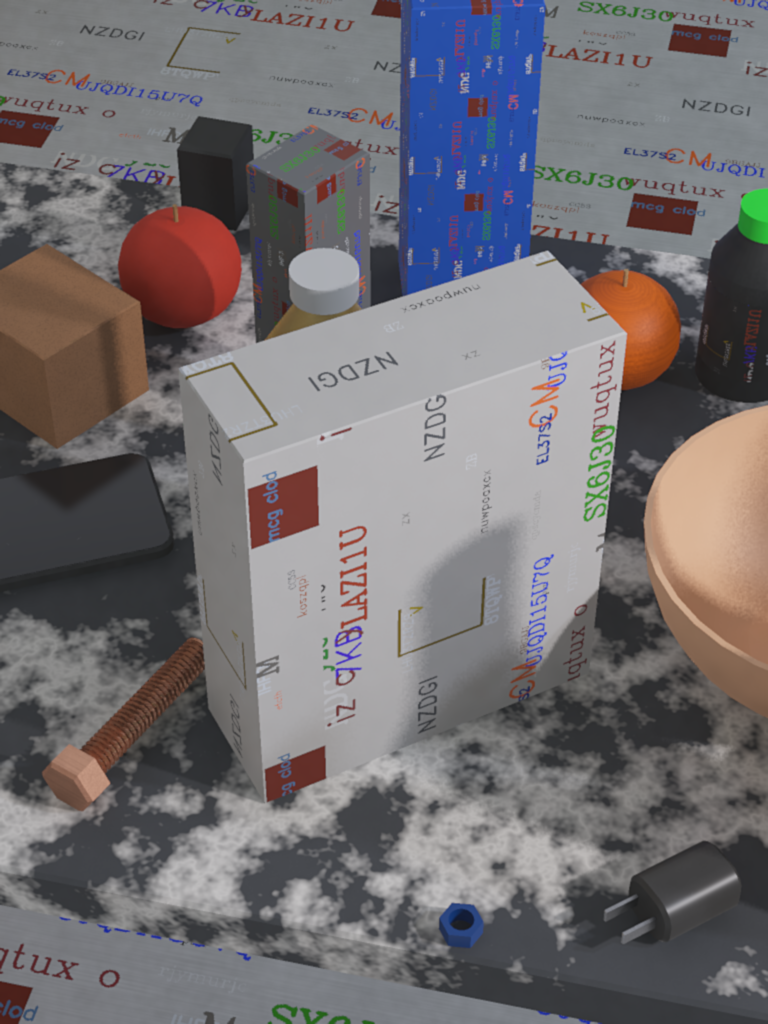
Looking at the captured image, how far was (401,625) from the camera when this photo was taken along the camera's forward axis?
84.7 centimetres

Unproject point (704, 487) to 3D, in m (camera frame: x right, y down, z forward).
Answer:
(0.154, -0.012, 0.959)

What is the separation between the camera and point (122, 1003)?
150.3 cm

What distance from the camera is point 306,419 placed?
75.7cm

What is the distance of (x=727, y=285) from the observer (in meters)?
1.034

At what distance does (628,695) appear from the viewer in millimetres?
929

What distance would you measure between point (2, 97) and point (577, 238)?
726 millimetres

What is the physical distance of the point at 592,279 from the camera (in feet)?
3.497

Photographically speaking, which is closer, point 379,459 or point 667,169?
point 379,459

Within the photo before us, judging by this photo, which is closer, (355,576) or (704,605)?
(355,576)

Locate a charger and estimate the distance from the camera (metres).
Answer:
[680, 893], 0.819 metres

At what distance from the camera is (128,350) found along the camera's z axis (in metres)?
1.053

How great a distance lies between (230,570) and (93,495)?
0.225 metres

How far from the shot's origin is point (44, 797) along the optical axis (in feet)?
2.905

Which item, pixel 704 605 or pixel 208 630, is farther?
pixel 704 605

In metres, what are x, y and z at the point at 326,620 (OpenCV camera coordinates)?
(-0.024, 0.045, 0.822)

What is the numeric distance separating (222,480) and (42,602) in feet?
0.751

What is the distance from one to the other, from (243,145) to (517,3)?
241mm
